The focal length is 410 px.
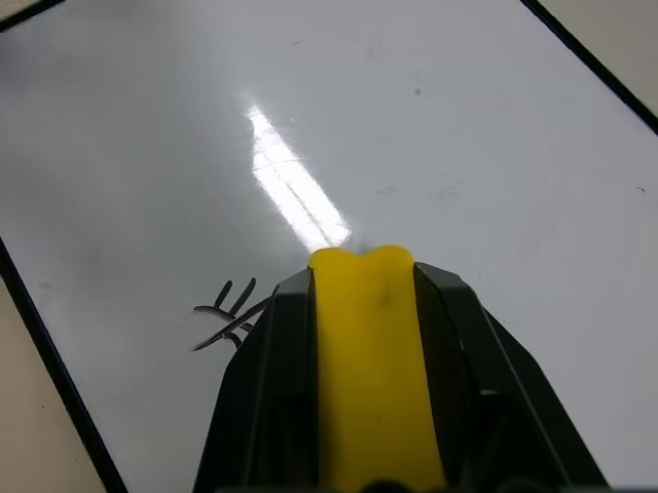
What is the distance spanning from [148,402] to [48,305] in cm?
4.1

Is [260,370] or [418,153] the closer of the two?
[260,370]

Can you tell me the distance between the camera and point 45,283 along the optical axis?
11.8cm

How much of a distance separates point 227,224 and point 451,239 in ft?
0.22

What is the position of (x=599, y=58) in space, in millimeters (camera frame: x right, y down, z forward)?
(97, -66, 141)

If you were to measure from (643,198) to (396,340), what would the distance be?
0.10 meters

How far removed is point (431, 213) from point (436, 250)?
0.46 inches

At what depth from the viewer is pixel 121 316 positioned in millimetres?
117

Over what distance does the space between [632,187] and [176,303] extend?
147mm

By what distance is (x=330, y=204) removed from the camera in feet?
0.41

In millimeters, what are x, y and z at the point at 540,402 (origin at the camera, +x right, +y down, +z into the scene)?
(33, 24, 61)

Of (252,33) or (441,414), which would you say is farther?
(252,33)

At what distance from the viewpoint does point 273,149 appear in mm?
129

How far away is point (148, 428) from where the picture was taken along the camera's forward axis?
10.9 cm

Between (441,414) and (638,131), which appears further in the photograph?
(638,131)

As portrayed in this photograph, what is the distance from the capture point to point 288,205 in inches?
4.93

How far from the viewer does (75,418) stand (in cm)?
10.7

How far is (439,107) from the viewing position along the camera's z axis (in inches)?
5.32

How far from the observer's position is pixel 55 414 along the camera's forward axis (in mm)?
110

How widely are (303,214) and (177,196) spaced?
0.04 metres

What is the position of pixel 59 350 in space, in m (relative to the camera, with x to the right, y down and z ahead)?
(-0.075, 0.030, 0.113)
